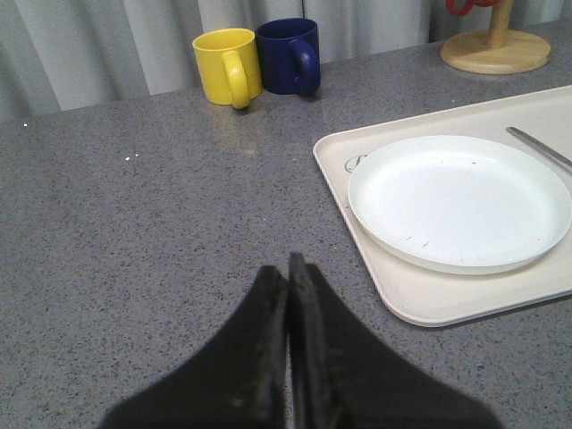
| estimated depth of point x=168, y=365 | 31.0 centimeters |
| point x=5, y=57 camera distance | 64.3 centimeters |
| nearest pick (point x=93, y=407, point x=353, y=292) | point x=93, y=407 |
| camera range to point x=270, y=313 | 9.3 centimeters |
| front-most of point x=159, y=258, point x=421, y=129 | point x=159, y=258 |
